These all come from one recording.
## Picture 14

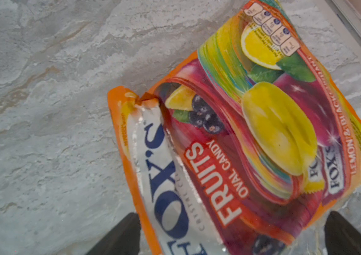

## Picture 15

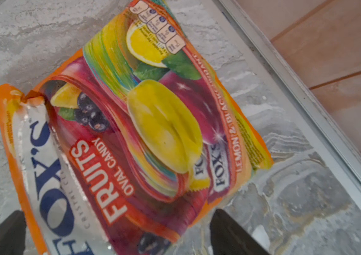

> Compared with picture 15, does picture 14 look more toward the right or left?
left
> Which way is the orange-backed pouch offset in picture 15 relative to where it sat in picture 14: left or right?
left
